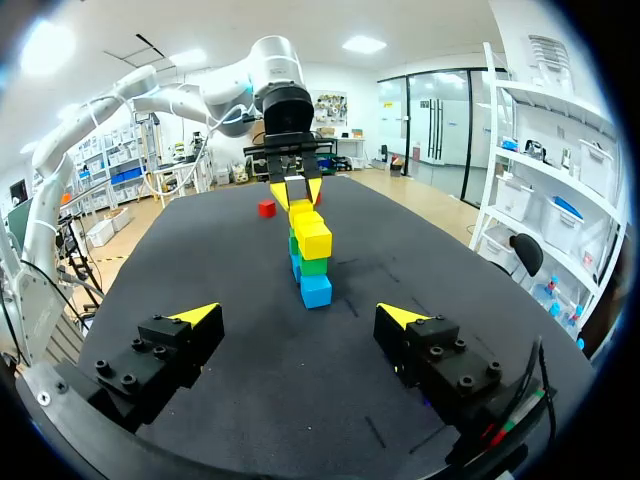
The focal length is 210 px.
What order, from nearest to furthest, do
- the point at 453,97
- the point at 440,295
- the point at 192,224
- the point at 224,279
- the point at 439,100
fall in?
1. the point at 440,295
2. the point at 224,279
3. the point at 192,224
4. the point at 453,97
5. the point at 439,100

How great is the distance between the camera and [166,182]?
3.236 meters

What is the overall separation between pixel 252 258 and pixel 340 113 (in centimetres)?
480.5

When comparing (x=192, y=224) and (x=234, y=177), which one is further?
(x=234, y=177)

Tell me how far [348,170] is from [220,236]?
14.366ft

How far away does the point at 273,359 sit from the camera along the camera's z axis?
0.583 feet

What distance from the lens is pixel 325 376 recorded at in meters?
0.160

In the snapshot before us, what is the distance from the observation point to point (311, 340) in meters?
0.199

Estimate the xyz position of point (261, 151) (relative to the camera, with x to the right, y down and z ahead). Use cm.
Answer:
(-6.6, -11.9, 28.8)

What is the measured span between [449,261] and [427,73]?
4385mm

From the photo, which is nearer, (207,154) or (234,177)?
(207,154)

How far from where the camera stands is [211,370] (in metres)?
0.159

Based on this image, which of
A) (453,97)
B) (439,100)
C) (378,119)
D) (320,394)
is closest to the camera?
(320,394)

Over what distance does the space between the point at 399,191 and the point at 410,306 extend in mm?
3315

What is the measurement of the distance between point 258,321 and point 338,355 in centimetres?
9.7

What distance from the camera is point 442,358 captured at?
0.050m

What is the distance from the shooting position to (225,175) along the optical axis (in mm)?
3767

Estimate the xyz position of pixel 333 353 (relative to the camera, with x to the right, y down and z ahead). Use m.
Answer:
(0.027, 0.119, 0.183)

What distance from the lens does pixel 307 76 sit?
361.1 cm

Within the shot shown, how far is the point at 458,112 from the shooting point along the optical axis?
7.922ft

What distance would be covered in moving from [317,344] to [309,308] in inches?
2.07

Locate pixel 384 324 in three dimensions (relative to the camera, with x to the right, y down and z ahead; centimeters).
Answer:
(3.8, 4.5, 9.2)

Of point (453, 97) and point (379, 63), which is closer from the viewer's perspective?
point (453, 97)
